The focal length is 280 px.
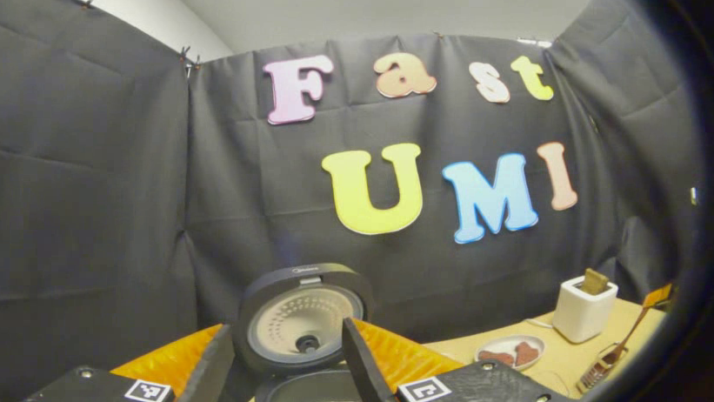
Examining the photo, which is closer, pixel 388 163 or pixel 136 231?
pixel 136 231

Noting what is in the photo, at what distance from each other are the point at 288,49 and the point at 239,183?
79.3cm

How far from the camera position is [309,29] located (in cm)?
241.9

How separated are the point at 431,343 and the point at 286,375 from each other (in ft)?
2.015

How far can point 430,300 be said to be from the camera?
0.894m

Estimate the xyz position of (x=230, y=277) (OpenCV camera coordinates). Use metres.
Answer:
(-0.456, 0.335, 0.925)

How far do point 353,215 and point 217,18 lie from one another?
289.0 centimetres

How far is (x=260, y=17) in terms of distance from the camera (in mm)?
2191

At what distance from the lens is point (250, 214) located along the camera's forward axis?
95.8cm

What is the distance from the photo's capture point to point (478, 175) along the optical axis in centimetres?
97.2

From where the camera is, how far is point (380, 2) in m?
2.054

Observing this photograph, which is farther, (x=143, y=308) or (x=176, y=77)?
(x=176, y=77)

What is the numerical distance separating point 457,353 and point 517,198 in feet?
2.098

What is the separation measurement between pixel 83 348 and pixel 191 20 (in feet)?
10.054

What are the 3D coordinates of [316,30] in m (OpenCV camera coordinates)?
(-0.322, -2.066, 2.458)

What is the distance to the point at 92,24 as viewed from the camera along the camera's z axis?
45.3cm

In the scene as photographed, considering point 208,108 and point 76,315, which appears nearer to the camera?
point 76,315

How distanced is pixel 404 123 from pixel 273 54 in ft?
2.445

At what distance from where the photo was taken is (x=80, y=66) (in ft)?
1.462

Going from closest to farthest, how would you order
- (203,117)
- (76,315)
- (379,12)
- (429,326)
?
(76,315)
(429,326)
(203,117)
(379,12)

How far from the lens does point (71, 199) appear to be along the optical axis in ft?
1.428

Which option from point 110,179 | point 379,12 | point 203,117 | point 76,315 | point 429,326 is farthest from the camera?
point 379,12

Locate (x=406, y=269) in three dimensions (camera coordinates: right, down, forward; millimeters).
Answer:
(177, 261, 917)
